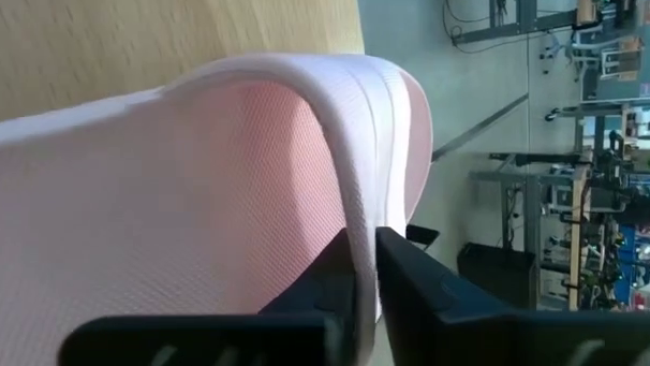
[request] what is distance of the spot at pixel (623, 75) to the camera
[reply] 4.478 m
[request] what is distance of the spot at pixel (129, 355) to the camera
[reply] 0.037 m
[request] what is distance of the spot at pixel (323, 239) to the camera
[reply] 0.155 m
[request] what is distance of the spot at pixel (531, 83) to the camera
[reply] 4.038 m
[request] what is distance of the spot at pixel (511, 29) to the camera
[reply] 2.399 m
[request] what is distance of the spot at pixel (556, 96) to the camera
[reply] 4.983 m
